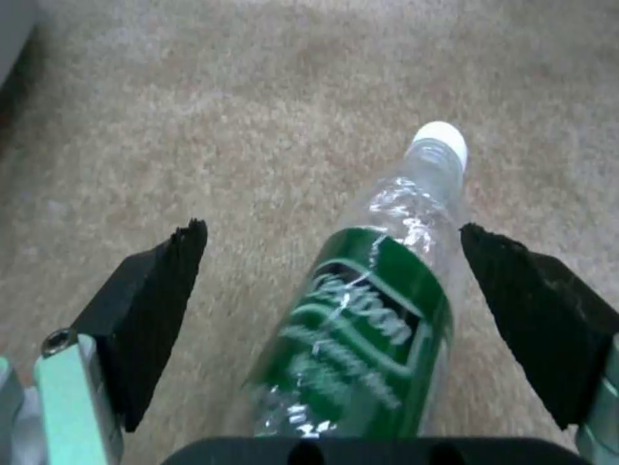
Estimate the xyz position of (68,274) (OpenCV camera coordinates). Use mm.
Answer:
(-140, 18, 181)

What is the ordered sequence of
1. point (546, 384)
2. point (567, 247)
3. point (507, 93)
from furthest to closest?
point (507, 93), point (567, 247), point (546, 384)

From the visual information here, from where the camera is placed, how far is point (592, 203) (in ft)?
0.703

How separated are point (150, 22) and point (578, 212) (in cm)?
36.0

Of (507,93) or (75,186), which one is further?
(507,93)

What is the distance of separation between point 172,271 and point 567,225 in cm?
23.9

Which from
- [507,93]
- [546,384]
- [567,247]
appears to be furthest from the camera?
[507,93]

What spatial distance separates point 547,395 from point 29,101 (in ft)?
1.097

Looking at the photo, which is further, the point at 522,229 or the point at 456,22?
the point at 456,22

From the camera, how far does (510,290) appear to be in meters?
0.099

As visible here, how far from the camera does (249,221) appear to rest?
0.198 m

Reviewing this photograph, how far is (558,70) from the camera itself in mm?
274

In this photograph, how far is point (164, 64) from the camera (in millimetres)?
258

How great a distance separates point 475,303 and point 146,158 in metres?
0.223

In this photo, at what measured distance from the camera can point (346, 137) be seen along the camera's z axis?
0.749ft

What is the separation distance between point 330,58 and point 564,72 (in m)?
0.206

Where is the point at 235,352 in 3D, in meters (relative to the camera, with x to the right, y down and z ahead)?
(-0.040, 0.048, 0.169)

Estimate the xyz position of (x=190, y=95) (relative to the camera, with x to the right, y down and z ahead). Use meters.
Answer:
(-0.093, -0.081, 0.243)

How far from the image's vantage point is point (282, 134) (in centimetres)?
22.8

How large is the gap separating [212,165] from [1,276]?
127 millimetres

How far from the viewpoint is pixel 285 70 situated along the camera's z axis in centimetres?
25.9

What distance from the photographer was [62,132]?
224mm

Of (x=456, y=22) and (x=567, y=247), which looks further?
(x=456, y=22)
